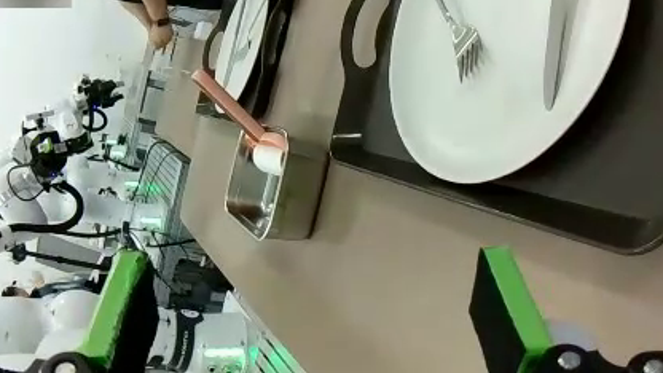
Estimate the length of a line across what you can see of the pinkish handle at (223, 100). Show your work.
True span ≈ 10.8 cm
Edges: (195, 72), (261, 137)
Apparent span = sqrt((261 - 195)^2 + (137 - 72)^2) = 93 px
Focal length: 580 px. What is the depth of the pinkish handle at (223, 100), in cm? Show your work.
Distance from the camera = focal length * true span / apparent span = 580 * 10.8 / 93 = 67.4 cm
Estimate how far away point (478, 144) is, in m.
0.405
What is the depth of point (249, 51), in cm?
99.4
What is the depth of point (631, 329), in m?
0.271
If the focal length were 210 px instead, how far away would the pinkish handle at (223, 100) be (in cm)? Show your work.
Distance from the camera = focal length * true span / apparent span = 210 * 10.8 / 93 = 24.4 cm
